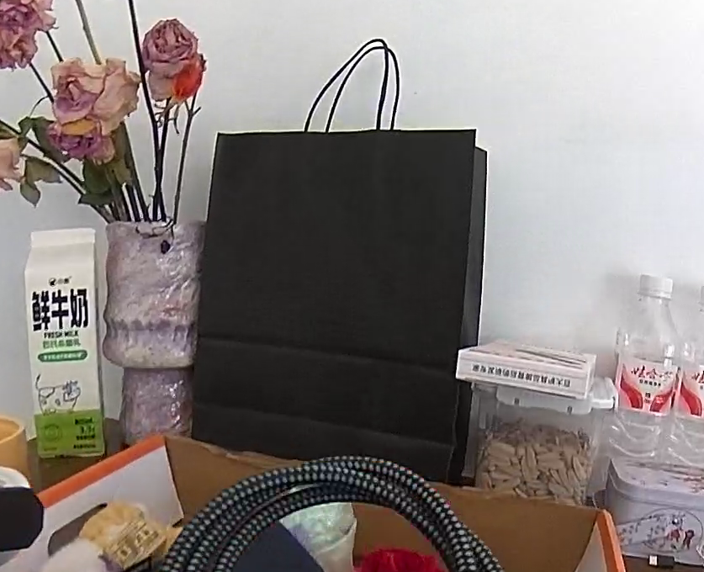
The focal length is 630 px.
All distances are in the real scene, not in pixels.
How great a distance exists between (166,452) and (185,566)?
0.346 m

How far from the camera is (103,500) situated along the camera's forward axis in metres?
0.374

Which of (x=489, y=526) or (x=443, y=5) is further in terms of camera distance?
(x=443, y=5)

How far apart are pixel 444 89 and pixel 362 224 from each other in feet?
0.635

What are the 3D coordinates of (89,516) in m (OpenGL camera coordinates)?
(-0.170, -0.140, -0.356)

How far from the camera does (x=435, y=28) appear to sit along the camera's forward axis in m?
0.624

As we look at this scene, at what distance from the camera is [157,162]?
0.568m

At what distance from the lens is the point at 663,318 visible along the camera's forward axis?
535 millimetres

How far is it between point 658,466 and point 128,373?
0.529 m

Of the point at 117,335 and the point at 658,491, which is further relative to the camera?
the point at 117,335

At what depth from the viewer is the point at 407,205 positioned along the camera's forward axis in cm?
52.4

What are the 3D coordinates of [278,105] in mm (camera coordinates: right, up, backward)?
(-78, 205, -678)

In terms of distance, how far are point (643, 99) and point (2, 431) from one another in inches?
26.09

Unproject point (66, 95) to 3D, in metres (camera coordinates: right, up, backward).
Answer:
(-0.245, 0.183, -0.500)

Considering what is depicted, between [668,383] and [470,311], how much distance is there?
0.196m

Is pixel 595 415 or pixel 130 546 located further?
pixel 595 415

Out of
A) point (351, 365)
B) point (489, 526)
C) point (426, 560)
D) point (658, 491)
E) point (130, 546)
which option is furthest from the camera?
point (351, 365)

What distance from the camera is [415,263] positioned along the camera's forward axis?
0.520m

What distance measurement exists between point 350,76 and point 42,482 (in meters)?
0.509

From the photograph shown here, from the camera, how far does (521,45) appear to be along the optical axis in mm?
598

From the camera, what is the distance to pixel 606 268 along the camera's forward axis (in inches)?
22.74

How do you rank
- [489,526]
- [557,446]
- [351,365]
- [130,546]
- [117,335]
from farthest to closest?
1. [117,335]
2. [351,365]
3. [557,446]
4. [489,526]
5. [130,546]

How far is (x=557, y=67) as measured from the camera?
58.7cm
